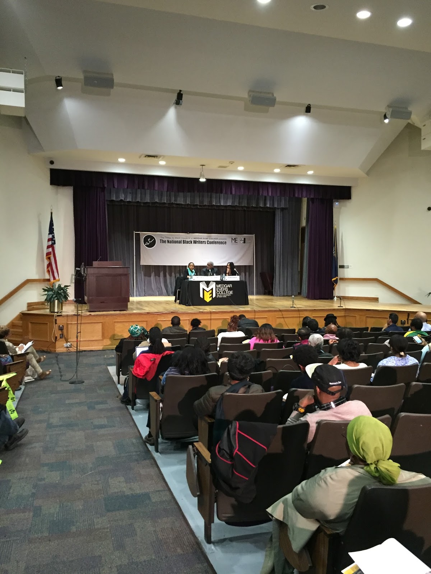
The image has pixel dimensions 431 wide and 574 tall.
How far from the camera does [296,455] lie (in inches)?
93.6

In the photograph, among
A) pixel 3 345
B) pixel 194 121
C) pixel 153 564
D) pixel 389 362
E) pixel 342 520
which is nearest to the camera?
pixel 342 520

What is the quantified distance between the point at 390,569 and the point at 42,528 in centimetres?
223

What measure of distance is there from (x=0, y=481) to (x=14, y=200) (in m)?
7.46

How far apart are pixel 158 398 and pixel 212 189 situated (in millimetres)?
9439

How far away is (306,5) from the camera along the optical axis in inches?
225

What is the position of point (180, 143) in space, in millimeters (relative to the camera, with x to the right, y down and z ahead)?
(-783, -3210, 10289)

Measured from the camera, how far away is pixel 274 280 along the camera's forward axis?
14727 mm

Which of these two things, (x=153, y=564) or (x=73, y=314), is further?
(x=73, y=314)

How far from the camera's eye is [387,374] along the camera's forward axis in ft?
13.0

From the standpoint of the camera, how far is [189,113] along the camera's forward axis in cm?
973

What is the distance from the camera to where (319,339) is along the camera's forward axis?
4.97 metres

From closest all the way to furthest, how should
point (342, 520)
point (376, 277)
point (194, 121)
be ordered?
1. point (342, 520)
2. point (194, 121)
3. point (376, 277)

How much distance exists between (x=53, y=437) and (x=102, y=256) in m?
7.77

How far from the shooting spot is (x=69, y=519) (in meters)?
2.86

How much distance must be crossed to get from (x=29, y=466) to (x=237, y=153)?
867 cm

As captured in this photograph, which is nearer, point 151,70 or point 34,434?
point 34,434

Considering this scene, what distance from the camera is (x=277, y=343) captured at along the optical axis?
541cm

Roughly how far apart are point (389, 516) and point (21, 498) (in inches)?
102

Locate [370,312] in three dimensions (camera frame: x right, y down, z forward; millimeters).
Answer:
(3596, 596, 10672)

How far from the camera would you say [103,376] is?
22.5ft

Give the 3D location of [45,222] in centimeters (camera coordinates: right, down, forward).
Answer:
(-404, -154, 1091)

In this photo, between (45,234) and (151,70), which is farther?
(45,234)
